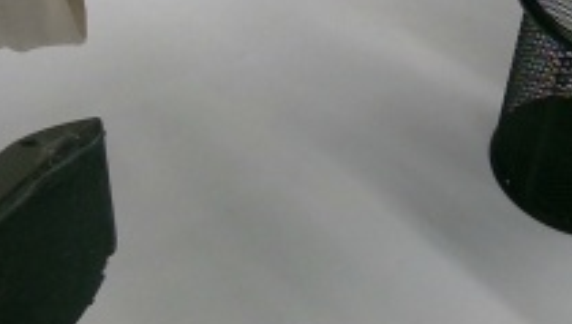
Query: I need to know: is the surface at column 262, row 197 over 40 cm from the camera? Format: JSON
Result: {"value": false}
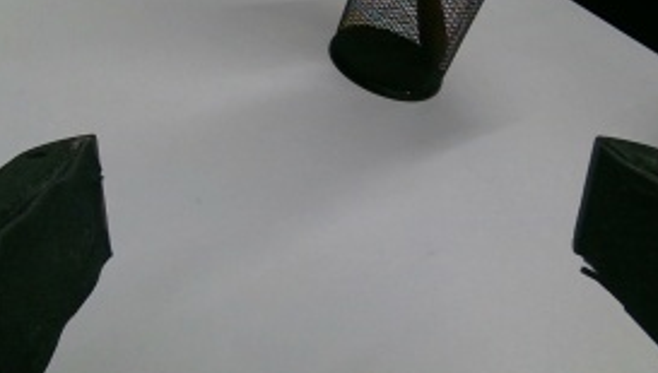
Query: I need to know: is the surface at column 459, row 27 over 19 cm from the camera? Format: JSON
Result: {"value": true}
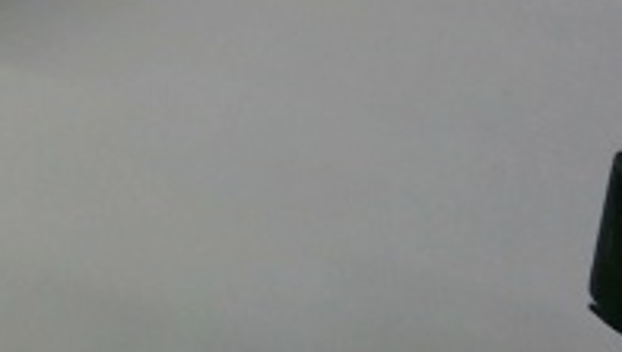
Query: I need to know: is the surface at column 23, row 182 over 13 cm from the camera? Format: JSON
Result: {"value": true}
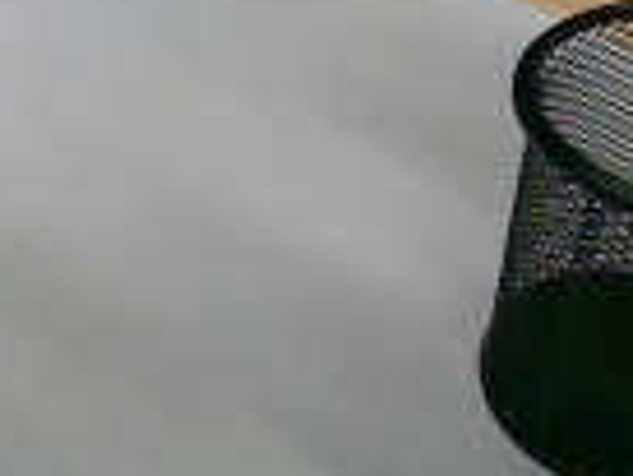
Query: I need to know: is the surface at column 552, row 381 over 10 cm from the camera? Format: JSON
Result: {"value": true}
